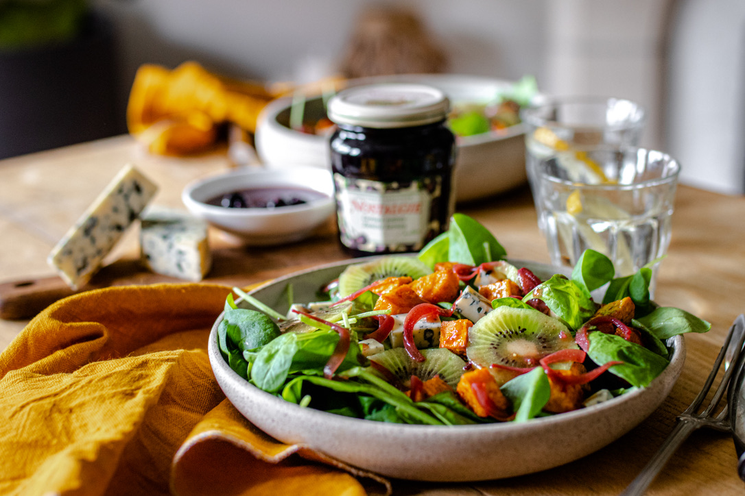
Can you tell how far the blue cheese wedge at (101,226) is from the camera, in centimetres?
roughly 66.0 cm
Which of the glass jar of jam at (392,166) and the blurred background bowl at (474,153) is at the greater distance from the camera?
the blurred background bowl
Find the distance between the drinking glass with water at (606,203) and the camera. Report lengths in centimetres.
roughly 62.1 cm
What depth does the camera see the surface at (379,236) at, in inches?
roughly 25.7 in
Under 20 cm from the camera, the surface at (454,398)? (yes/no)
no
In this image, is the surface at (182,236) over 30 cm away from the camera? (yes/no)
yes
